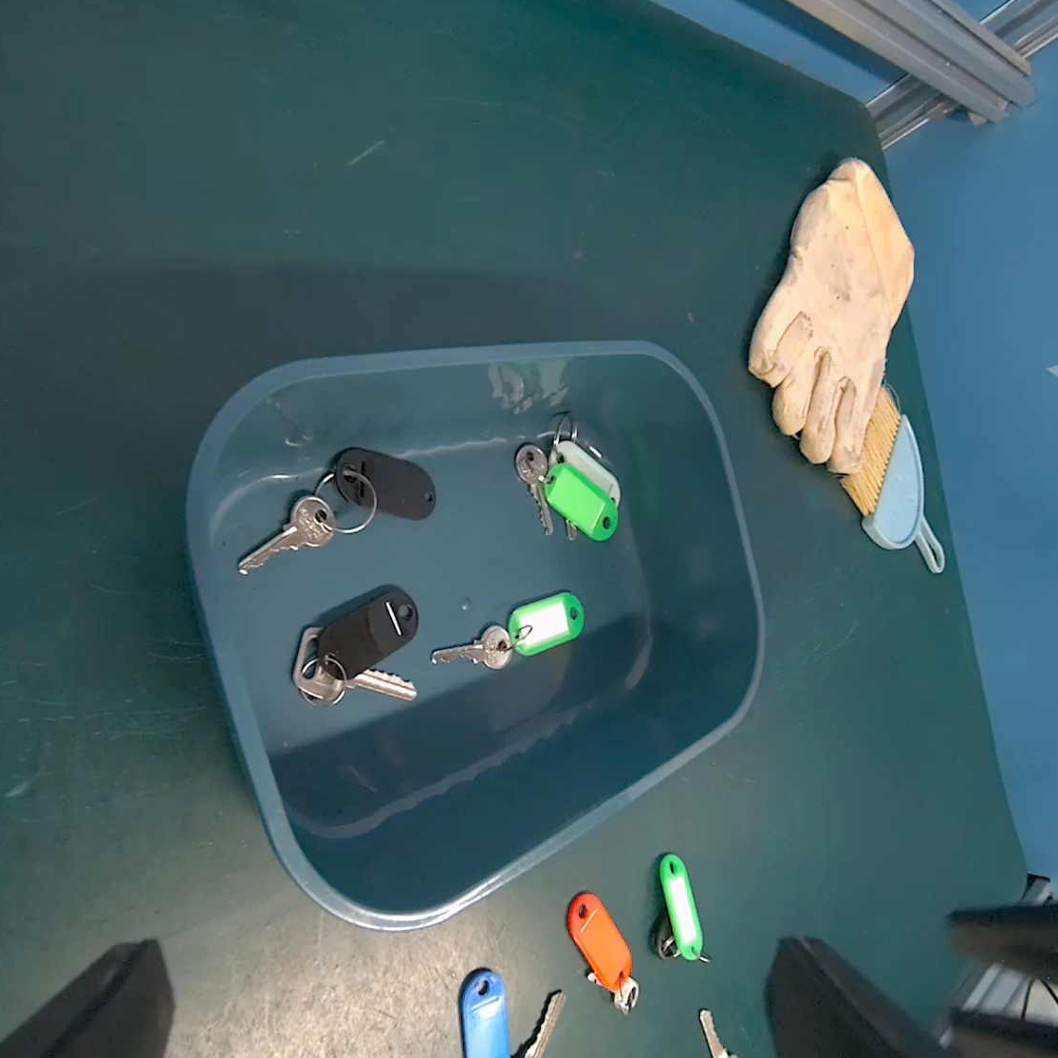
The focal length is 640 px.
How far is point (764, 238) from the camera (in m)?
0.451
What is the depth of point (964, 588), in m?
0.606
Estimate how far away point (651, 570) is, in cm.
33.9
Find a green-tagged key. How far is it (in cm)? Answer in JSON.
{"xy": [547, 623], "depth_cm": 30.3}
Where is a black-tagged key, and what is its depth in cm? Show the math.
Pixel: (400, 481)
Opposite edges: (332, 470), (436, 496)
Span in the image = √((436 - 332)² + (496 - 470)²) = 107 px
Real span ≈ 4.6 cm
Distance = focal length × real span / span in the image = 640 × 4.6 / 107 = 27.5 cm
